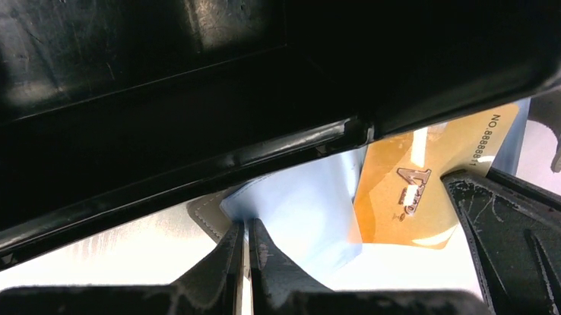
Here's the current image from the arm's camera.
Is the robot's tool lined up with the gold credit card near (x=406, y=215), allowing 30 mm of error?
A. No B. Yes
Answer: A
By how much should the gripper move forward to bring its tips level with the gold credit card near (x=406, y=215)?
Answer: 0.6 cm
